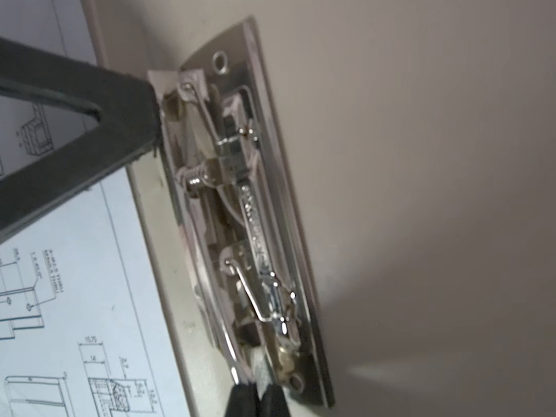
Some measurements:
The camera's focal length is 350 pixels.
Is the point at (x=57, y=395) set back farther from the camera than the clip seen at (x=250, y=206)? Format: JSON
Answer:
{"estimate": true}
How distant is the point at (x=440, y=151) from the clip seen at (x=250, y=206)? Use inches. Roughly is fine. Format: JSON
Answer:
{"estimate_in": 2}
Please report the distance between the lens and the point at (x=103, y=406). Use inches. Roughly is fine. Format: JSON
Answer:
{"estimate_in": 6}
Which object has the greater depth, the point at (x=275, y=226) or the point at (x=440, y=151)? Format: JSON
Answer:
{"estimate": "point at (x=275, y=226)"}
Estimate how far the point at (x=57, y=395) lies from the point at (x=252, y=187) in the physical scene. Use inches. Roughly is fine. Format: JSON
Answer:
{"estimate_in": 6}
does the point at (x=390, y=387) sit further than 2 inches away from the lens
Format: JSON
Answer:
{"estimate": true}
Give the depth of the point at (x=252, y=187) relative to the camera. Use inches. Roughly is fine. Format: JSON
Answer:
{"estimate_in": 4}
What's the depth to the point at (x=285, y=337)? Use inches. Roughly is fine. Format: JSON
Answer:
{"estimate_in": 4}
